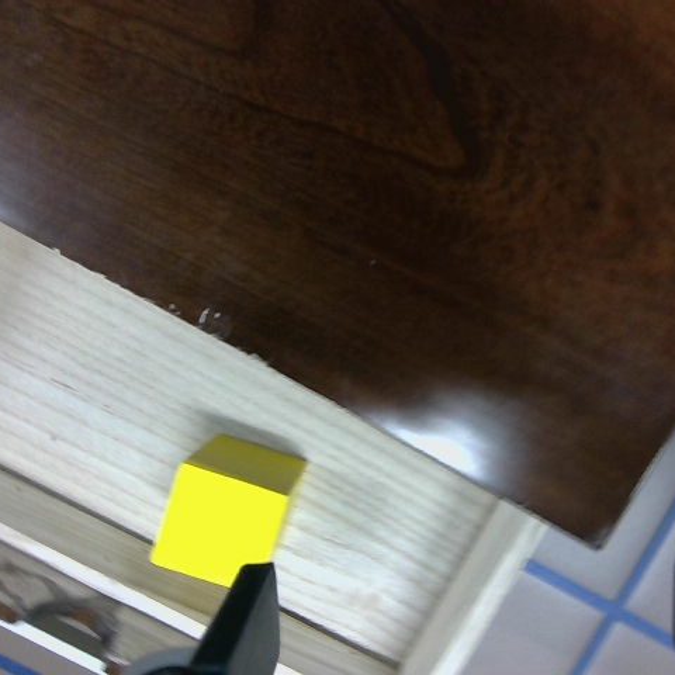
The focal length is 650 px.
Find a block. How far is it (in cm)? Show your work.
Location: (234, 488)
Edges: (205, 580), (249, 443)
Apparent size = √((249 - 205)² + (580 - 443)²) = 144 px
Physical size ≈ 6.6 cm
Distance from the camera = focal length · physical size / apparent size = 650 · 6.6 / 144 = 29.8 cm
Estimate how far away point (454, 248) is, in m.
0.240
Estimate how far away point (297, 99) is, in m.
0.235
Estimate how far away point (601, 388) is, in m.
0.245
